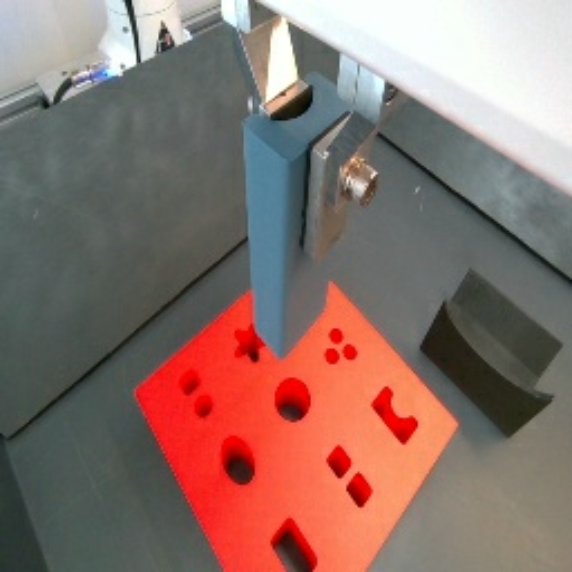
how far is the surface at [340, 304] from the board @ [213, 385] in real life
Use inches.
Approx. 6.2 inches

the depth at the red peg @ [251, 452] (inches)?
I'd need a view that shows the red peg, and this one doesn't.

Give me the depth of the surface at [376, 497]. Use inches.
Approx. 12.1 inches

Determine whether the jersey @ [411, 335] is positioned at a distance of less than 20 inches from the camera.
This photo doesn't show any jersey.

